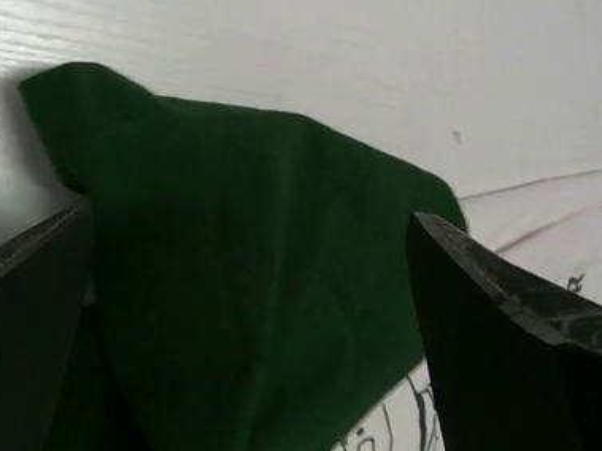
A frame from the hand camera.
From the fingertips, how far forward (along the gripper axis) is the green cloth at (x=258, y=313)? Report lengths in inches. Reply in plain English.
It's 0.5 inches.
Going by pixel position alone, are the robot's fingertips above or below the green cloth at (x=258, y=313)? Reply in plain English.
The robot's fingertips appear above the green cloth at (x=258, y=313) in the image.
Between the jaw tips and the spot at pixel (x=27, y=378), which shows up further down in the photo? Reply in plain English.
In the photo, the spot at pixel (x=27, y=378) appears further down.
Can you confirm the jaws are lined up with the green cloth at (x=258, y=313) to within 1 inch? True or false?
false
